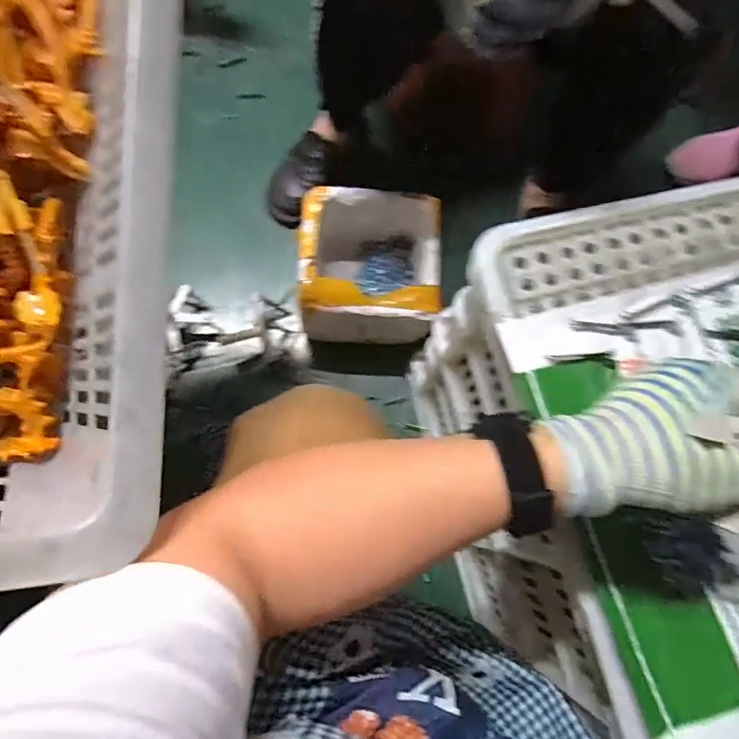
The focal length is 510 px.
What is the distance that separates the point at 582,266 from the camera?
17.58 inches

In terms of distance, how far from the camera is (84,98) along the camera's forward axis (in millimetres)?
271

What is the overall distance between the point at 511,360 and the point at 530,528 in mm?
149

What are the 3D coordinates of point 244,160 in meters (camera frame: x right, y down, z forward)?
(-0.205, -0.343, 0.839)

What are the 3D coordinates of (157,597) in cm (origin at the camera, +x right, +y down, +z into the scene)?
(-8.7, 9.4, 20.7)

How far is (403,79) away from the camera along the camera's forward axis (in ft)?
2.632

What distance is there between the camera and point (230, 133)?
839 millimetres

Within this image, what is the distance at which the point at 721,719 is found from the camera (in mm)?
351

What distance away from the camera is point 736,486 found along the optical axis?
0.838ft

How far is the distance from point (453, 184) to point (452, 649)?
74.0 centimetres

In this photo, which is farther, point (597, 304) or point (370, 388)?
point (370, 388)

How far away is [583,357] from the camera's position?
41.2 centimetres

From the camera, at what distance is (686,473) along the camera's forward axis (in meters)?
0.262

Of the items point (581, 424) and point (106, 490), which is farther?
point (581, 424)

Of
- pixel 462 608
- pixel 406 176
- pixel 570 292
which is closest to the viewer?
pixel 570 292

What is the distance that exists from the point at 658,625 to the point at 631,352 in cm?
20.2

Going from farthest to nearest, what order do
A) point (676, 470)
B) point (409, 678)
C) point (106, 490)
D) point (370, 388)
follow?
point (370, 388)
point (409, 678)
point (676, 470)
point (106, 490)

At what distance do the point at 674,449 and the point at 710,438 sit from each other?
0.017m

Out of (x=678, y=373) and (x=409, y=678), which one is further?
(x=409, y=678)

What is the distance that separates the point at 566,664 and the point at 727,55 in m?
0.922

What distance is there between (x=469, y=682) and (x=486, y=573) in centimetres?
23.8

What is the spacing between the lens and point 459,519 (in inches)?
10.93

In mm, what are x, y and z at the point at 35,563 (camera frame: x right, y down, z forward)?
(-138, 80, 206)
